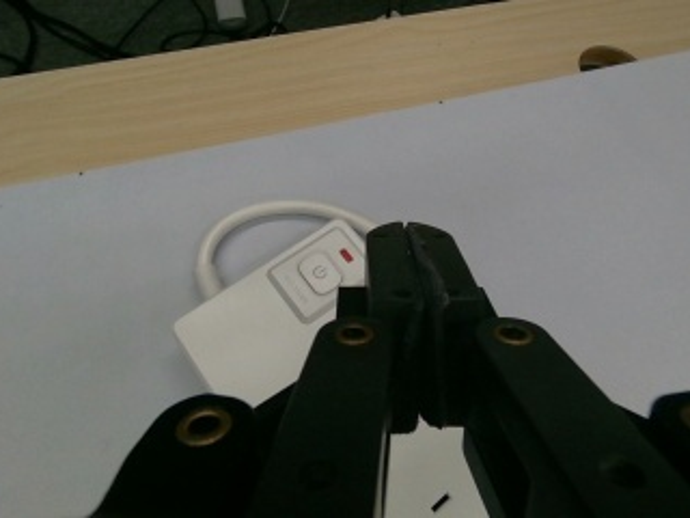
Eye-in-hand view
**Question:** Report the depth value at the spot at pixel 117,456.
**Answer:** Approximately 18.9 cm

**Question:** Can you see whether the spot at pixel 186,121 or the spot at pixel 167,208 is farther from the camera?
**Answer:** The spot at pixel 186,121

**Question:** Depth comparison between the spot at pixel 171,102 and the spot at pixel 255,165: which is farther?
**Answer:** The spot at pixel 171,102

**Question:** how far away is the spot at pixel 65,240 from the camera in this shot
**Answer:** Approximately 22.8 cm

